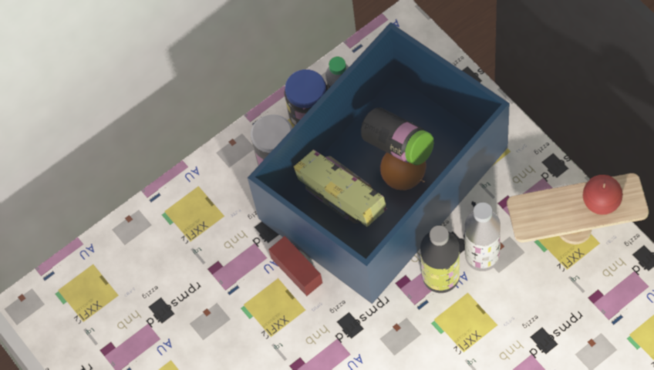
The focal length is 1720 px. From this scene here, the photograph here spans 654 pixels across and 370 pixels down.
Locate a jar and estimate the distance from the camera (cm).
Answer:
[396,136], 291.5 cm

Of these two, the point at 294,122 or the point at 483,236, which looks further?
the point at 294,122

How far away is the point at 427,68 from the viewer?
3.002 m

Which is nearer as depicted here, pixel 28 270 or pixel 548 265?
pixel 548 265

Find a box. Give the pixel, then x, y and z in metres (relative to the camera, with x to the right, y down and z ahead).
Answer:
(340, 188), at (0.023, 0.006, 2.890)

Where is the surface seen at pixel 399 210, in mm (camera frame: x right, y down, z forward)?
(127, 44, 3013)

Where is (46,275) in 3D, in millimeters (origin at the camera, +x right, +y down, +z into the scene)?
(-492, 159, 3015)

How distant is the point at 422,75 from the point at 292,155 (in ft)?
0.927

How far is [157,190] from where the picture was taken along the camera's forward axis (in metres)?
3.069

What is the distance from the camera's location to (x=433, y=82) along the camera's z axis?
3030 millimetres

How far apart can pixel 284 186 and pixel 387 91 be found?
272 mm

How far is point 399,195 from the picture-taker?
3.026 metres

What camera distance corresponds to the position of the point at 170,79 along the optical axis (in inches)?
129.46

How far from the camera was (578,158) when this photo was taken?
3.697 m

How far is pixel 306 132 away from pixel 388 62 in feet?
0.743

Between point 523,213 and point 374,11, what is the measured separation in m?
1.344

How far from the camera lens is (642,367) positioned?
2860 mm

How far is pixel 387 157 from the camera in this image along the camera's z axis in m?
2.980

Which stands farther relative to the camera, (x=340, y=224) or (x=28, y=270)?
(x=28, y=270)
